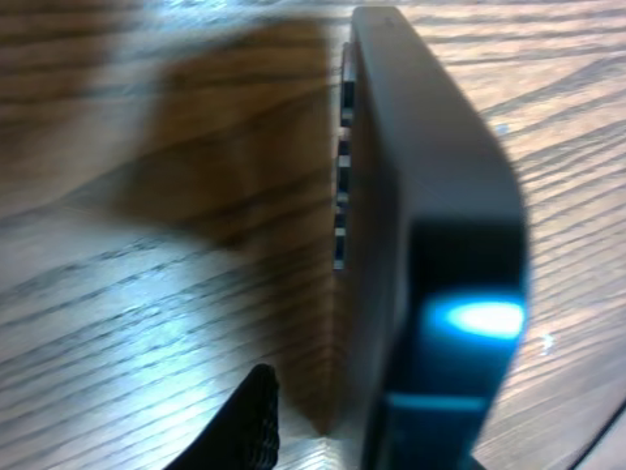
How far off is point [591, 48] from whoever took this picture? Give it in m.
0.13 metres
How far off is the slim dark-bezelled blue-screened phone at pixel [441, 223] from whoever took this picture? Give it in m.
0.04 metres
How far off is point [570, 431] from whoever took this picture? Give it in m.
0.29 metres
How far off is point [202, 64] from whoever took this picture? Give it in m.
0.09 metres
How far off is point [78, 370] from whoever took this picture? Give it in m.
0.11 metres
